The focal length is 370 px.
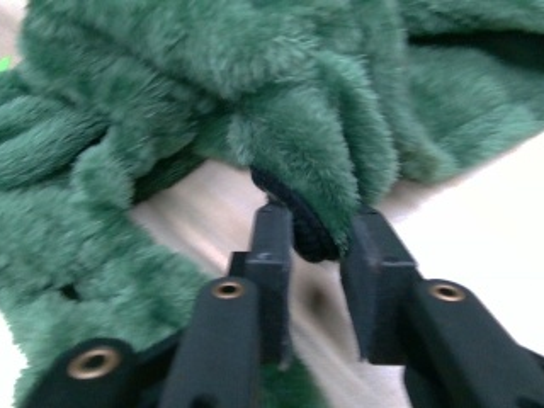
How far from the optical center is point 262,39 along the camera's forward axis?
0.344 ft

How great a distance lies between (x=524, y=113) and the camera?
0.406 ft

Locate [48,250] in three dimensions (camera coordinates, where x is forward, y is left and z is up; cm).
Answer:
(9.9, 6.0, -1.2)

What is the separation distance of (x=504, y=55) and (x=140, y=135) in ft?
0.418

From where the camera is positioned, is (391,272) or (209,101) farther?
(209,101)

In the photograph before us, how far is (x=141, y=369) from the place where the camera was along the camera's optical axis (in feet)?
0.201

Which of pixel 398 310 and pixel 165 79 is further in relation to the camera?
pixel 165 79

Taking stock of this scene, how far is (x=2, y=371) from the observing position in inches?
4.77

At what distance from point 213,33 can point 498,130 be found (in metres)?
0.098

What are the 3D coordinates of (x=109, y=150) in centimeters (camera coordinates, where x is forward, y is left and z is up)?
(11.4, 5.0, 1.6)

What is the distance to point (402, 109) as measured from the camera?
0.347 ft

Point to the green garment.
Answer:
[199,77]

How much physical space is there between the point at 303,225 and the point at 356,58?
0.153 feet

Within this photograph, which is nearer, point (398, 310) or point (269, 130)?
point (398, 310)

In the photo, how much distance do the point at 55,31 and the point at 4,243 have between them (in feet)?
0.199

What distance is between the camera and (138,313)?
9.4 centimetres

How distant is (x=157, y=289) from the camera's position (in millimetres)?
98

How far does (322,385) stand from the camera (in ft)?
0.362
